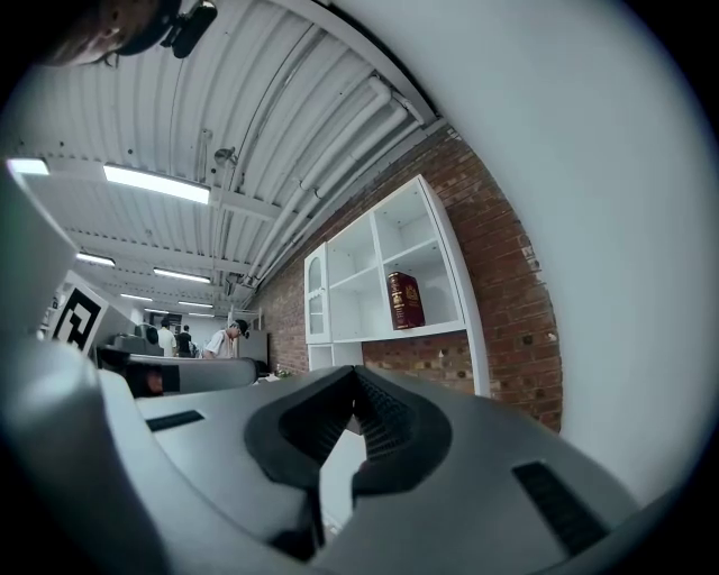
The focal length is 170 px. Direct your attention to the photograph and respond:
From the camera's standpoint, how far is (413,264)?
0.763 meters

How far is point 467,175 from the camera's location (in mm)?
751

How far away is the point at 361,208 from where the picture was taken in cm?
139.3

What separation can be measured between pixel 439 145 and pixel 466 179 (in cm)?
37.8

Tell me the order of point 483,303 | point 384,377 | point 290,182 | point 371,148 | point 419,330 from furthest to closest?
1. point 290,182
2. point 371,148
3. point 483,303
4. point 419,330
5. point 384,377

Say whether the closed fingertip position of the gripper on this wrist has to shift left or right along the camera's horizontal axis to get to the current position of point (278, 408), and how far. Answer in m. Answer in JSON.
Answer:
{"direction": "left", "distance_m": 0.024}

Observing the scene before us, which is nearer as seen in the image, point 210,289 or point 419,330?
point 419,330

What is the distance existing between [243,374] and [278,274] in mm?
3095

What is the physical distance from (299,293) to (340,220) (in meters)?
1.045

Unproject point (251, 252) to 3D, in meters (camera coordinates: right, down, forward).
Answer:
(-2.036, -0.634, 2.857)

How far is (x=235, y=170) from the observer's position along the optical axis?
4.321 ft

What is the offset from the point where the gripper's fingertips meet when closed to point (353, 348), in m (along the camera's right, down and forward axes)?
(-0.030, 0.334, 0.899)

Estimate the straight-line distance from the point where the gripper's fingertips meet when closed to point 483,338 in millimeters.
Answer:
734

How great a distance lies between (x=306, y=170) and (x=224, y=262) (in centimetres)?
276.7

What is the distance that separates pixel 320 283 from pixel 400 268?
1.802 feet

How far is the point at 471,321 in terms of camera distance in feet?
1.531

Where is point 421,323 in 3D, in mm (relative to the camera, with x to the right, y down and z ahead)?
(258, 158, 670)

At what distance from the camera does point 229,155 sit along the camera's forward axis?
2.891ft

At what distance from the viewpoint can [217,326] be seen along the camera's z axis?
13.454ft

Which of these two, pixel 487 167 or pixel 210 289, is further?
pixel 210 289

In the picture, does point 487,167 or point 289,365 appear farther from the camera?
point 289,365

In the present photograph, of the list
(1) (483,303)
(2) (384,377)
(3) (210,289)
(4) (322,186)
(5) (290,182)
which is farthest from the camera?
(3) (210,289)

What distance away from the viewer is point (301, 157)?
4.529 ft

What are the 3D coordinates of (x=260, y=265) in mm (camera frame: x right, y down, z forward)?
(-1800, -366, 2820)

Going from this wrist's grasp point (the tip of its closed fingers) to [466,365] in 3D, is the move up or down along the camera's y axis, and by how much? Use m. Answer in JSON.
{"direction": "down", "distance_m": 0.320}

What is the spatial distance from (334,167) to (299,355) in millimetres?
1989

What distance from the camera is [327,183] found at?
51.10 inches
